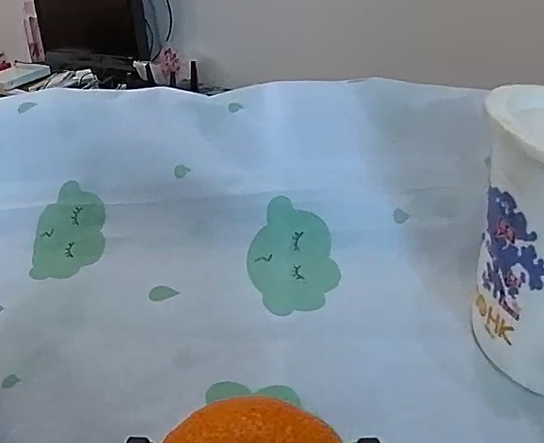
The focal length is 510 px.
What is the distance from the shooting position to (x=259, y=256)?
245mm

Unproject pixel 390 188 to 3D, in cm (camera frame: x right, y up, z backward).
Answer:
(6.0, 1.8, -25.3)

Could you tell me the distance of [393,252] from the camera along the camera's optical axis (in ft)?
0.79

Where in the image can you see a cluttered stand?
(78, 78)

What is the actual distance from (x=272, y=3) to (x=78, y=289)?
129.6cm

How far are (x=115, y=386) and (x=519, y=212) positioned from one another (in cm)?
15.6

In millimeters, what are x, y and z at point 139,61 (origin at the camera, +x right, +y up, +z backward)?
(-431, 548, -1605)

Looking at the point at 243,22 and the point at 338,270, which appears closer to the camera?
the point at 338,270

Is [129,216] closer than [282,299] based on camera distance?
No

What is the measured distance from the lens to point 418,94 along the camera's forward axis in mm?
275

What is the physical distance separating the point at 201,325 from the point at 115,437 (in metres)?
0.06

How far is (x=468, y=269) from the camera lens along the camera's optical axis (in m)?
0.23

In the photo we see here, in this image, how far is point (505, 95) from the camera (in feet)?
0.56

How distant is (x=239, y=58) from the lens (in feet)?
4.95

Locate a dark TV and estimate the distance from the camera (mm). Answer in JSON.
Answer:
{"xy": [87, 2], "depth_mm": 1677}

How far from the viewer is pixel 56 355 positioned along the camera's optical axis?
0.625ft

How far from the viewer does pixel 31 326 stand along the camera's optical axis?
0.674 feet

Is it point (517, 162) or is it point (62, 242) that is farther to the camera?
point (62, 242)

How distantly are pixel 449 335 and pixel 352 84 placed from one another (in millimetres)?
154
